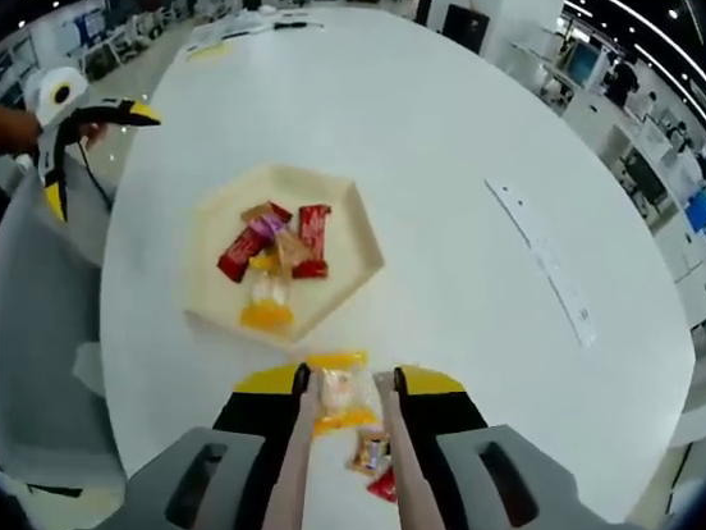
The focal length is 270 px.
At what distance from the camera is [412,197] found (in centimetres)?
34.5

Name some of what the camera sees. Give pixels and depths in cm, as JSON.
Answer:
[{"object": "tabletop", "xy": [457, 135], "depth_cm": 43.7}, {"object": "orange-edged snack packet", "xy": [337, 405], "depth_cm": 20.5}]

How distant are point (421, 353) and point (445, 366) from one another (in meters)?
0.03

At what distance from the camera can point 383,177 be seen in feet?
1.17

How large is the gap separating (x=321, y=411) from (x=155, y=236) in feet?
0.94

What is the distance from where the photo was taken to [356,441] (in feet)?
0.68

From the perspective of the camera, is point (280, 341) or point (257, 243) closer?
point (280, 341)

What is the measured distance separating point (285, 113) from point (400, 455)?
49.8 cm

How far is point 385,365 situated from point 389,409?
16.7 centimetres

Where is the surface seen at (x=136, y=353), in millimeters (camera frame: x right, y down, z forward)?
(-233, 100, 212)

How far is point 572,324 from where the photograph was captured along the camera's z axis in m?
0.28

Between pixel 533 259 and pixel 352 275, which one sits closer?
pixel 352 275

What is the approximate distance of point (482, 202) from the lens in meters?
0.36

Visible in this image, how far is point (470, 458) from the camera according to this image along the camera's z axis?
52mm

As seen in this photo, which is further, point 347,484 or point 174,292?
point 174,292

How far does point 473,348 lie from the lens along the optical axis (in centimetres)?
25.6

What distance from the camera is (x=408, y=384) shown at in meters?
0.09

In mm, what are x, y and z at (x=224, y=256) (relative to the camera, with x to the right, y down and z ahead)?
(-133, -7, 260)
